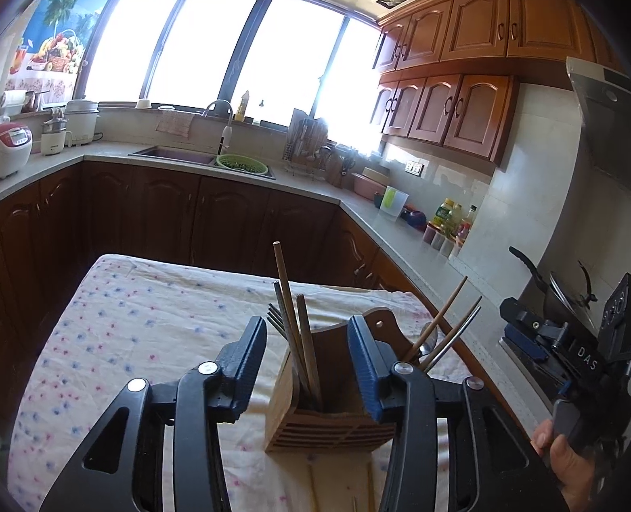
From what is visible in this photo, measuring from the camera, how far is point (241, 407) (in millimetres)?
67

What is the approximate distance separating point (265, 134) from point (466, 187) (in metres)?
1.277

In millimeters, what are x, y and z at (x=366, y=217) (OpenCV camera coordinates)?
(233, -178, 1118)

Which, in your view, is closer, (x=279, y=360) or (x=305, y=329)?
(x=305, y=329)

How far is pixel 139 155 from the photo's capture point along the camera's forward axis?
3.168 feet

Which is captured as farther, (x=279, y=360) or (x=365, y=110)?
(x=365, y=110)

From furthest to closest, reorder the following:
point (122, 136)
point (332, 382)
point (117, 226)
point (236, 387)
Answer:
point (122, 136), point (117, 226), point (332, 382), point (236, 387)

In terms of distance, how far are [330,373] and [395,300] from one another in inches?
16.88

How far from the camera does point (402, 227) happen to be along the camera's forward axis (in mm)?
1205

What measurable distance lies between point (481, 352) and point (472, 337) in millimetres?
47

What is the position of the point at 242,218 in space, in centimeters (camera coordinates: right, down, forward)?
(-36.4, -18.6, 119.5)

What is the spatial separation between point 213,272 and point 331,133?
1.681 meters

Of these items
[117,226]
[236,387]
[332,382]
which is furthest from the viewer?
[117,226]

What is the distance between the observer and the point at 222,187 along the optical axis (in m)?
1.092

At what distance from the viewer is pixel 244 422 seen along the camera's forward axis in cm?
23.7

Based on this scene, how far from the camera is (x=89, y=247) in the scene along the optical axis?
98.9 cm

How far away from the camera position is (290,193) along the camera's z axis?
47.09 inches

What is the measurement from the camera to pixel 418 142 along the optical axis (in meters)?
1.287

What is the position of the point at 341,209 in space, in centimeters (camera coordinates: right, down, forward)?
(13.3, -23.6, 124.6)

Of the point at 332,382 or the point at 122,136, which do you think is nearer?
the point at 332,382

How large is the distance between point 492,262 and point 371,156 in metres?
1.334

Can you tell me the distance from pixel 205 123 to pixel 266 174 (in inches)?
24.64

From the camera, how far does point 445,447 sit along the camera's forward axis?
0.257 m
